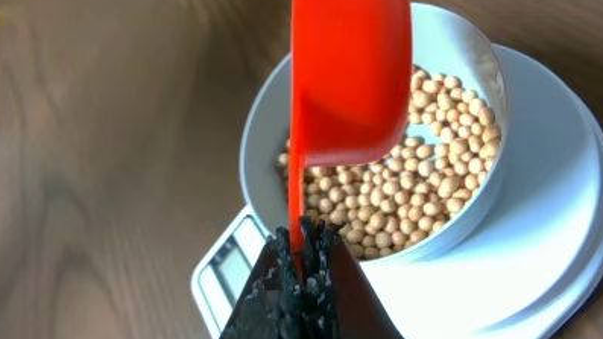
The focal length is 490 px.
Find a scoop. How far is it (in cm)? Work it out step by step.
Location: (351, 6)
Opposite edges: (290, 96), (407, 98)
Span in pixels = √((407 − 290)² + (98 − 96)²) = 117 px
True span ≈ 2.9 cm
Depth = focal length × true span / span in pixels = 490 × 2.9 / 117 = 12.1 cm
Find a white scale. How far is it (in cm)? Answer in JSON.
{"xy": [480, 303], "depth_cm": 19.1}
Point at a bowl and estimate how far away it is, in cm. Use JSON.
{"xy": [450, 43], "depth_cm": 21.3}
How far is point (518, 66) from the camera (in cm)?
22.3
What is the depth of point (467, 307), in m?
0.192
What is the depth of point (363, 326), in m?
0.062
